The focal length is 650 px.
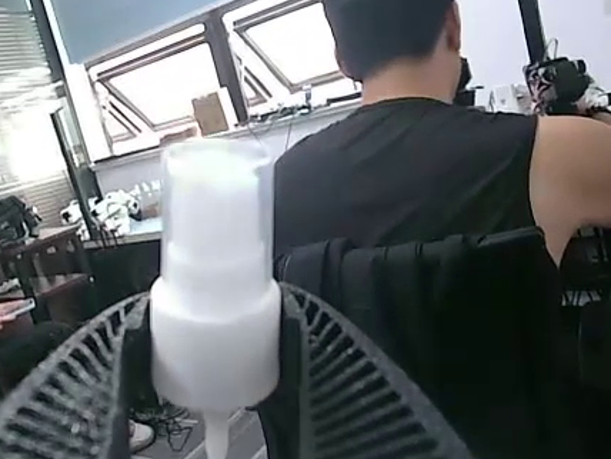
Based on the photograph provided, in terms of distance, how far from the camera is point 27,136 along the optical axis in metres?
3.150

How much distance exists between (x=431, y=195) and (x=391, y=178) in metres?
0.049

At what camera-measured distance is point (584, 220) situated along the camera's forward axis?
0.730 metres

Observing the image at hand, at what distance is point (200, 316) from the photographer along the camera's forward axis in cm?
11.8

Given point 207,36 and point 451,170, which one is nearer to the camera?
point 451,170

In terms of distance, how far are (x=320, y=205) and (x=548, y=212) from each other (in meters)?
0.246

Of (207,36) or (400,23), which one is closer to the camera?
(400,23)

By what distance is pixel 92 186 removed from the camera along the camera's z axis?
3.328 meters

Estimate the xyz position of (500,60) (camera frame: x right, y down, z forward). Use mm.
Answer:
(618, -537, 2100)

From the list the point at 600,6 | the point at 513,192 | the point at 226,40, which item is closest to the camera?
the point at 513,192

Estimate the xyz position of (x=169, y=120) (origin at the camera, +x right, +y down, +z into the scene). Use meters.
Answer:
(-0.647, -0.515, 3.020)

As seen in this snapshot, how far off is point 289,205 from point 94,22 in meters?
2.622

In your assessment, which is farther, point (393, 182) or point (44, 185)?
point (44, 185)

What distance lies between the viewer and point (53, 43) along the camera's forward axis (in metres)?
3.223

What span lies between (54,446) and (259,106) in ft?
8.486

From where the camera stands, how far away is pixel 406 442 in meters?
0.092

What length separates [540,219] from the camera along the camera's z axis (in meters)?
0.715

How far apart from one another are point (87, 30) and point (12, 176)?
808 millimetres

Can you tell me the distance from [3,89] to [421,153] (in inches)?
114.87

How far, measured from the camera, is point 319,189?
0.775m

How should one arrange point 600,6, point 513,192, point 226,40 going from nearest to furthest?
1. point 513,192
2. point 600,6
3. point 226,40

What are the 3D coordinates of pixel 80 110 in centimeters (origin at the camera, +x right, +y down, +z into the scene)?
(-116.1, -61.1, 325.1)

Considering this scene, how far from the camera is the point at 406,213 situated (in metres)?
0.723
